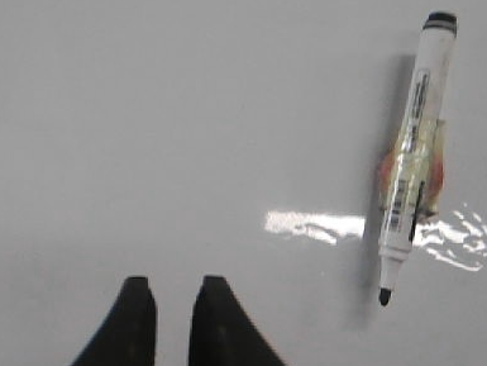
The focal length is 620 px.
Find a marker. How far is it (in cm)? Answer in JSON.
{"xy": [416, 170], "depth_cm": 29.0}
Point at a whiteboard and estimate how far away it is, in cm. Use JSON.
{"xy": [56, 81], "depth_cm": 33.2}
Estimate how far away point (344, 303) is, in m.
0.305
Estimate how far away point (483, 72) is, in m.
0.317
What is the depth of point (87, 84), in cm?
33.1
